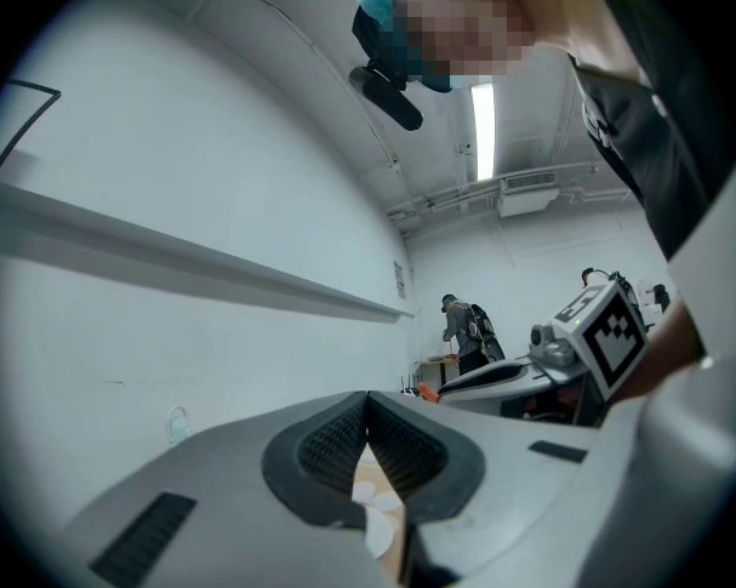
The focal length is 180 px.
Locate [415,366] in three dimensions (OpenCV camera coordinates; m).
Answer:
(0.660, 1.007, 2.402)

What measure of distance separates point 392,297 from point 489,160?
1859 mm

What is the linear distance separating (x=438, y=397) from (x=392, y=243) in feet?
8.16

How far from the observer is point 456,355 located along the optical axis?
2.25 metres

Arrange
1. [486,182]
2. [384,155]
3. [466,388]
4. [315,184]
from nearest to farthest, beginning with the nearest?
[466,388] → [315,184] → [384,155] → [486,182]

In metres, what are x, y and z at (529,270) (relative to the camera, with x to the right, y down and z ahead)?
(2.311, -0.345, 2.157)

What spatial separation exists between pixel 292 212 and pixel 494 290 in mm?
2659

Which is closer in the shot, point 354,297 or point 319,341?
point 319,341

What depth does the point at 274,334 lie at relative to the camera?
0.87 m

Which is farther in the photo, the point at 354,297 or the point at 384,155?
the point at 384,155

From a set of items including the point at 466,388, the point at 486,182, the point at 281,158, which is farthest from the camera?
the point at 486,182

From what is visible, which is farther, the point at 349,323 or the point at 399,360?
the point at 399,360

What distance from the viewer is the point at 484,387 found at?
0.14 meters

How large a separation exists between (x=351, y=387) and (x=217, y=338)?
0.98 m

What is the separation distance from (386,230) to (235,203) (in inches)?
77.29

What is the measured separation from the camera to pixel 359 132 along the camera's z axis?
1552 millimetres

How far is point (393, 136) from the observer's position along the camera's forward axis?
1.68 meters

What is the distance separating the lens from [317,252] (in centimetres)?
109.9

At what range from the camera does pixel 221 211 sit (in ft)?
1.94

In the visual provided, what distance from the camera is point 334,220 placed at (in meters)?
1.34

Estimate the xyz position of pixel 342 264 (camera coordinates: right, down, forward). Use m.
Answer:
(-0.185, -0.213, 1.317)

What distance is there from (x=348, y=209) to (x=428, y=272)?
1746 millimetres

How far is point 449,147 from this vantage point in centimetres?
180.4
